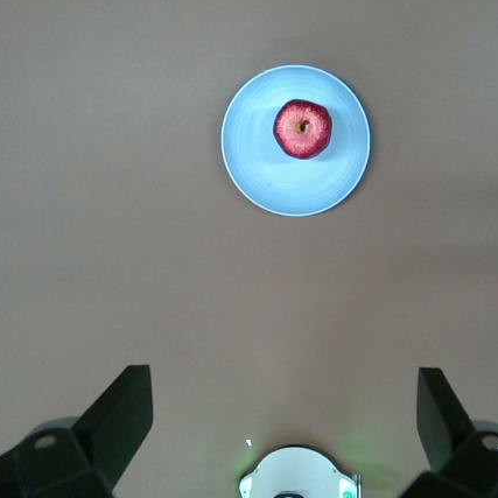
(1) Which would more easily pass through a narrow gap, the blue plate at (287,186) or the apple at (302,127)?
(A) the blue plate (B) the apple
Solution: (B)
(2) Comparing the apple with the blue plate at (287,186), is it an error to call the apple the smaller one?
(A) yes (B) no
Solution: (B)
